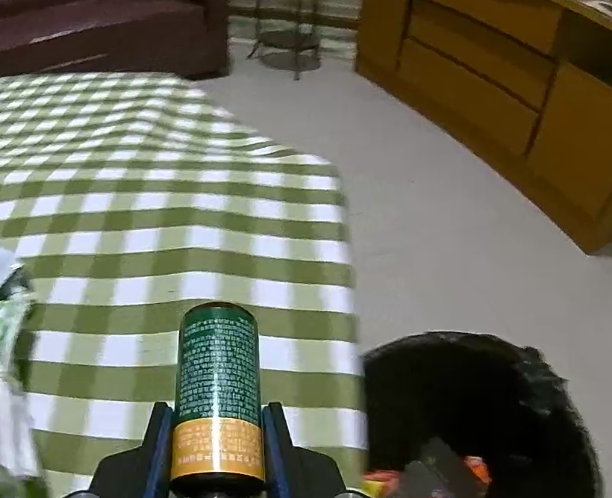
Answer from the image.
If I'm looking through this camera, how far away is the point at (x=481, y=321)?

around 99.5 centimeters

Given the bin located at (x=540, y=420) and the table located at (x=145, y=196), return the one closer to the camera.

the table

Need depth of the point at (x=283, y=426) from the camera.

around 9.9 centimeters

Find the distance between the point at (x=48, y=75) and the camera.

around 40.3 centimeters

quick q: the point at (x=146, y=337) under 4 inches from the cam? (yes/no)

no

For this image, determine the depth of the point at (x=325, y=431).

around 13.8 centimeters

